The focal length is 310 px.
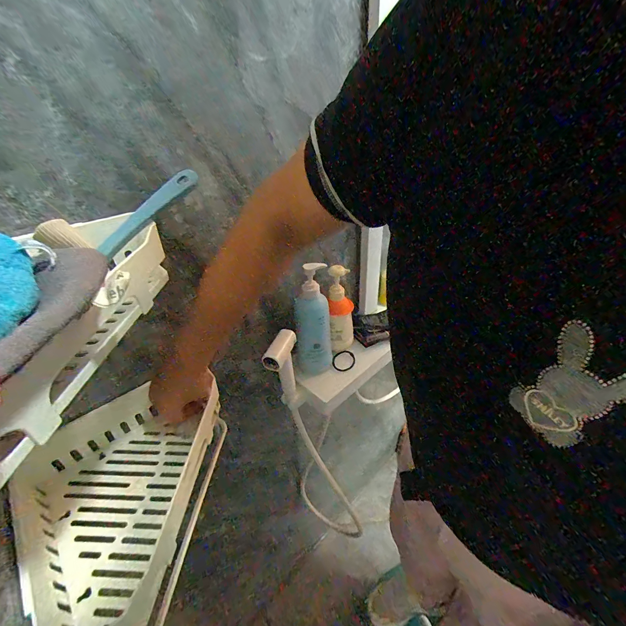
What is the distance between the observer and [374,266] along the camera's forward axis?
0.751 meters

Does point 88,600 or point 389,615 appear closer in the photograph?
point 88,600

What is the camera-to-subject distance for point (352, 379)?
2.062ft

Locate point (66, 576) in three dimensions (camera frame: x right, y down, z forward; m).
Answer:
(-0.262, 0.280, 0.330)

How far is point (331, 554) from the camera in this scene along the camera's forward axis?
53.10 inches

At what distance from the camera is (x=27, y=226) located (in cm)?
30.5

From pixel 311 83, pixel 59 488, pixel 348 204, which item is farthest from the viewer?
pixel 311 83

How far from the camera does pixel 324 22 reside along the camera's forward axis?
45.1cm

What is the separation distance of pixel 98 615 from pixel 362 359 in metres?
0.520

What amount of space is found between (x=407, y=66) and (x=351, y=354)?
1.747 ft

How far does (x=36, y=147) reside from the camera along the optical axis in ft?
0.935

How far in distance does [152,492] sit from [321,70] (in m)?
0.662

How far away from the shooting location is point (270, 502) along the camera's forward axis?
0.975 meters

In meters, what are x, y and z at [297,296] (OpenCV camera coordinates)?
(-0.027, -0.030, 0.547)

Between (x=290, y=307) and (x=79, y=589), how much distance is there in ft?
1.390

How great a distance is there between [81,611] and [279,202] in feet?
1.675

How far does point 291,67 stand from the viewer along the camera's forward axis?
443 millimetres

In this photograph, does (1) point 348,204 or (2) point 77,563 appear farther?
(2) point 77,563

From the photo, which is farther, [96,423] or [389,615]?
[389,615]

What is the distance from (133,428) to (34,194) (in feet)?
1.105

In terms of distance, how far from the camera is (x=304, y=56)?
450 mm

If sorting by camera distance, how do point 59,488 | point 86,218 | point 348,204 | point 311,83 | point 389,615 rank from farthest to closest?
point 389,615 > point 311,83 > point 59,488 > point 86,218 > point 348,204

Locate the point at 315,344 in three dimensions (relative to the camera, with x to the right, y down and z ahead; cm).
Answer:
(0.5, 6.0, 59.7)
